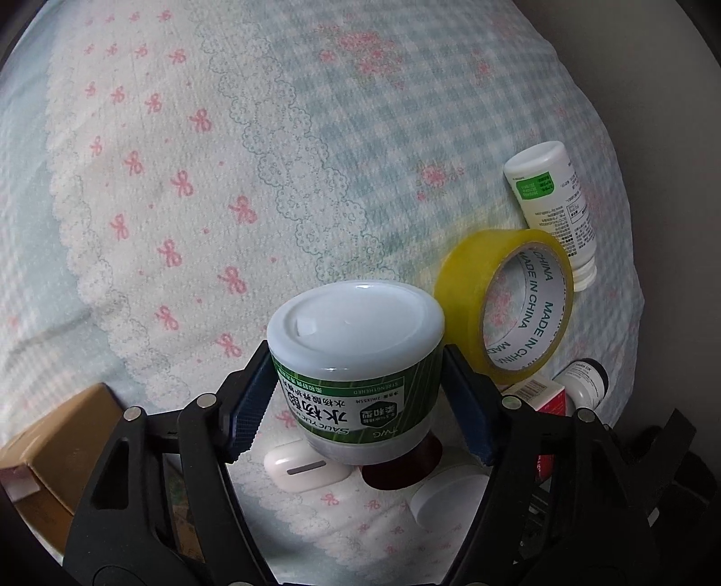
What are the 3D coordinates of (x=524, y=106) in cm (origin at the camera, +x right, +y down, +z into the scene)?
(13.3, -13.7, 16.4)

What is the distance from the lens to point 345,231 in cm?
14.5

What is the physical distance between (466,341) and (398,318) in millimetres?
56

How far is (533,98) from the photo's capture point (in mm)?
167

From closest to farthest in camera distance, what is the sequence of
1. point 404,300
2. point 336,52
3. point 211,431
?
point 211,431 < point 404,300 < point 336,52

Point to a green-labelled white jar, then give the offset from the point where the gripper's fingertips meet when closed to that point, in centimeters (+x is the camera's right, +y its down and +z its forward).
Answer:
(356, 361), offset (-0.1, -1.0, -5.3)

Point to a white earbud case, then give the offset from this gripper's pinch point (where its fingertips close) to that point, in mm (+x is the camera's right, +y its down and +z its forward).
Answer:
[302,473], offset (-36, 90, 9)

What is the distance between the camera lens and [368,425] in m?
0.084

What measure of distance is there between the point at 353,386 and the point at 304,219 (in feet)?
0.301

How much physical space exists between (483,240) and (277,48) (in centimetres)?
16.9

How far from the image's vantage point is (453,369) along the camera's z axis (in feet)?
0.308

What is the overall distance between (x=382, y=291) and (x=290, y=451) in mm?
114

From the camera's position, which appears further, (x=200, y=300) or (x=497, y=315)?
(x=497, y=315)

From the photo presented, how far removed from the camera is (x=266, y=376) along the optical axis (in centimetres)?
9.5

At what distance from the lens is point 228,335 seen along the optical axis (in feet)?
0.447

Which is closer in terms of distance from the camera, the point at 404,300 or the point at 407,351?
the point at 407,351

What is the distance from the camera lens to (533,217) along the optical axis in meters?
0.152

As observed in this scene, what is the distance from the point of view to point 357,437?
0.086m

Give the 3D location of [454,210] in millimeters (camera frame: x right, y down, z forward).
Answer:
(58, -40, 159)
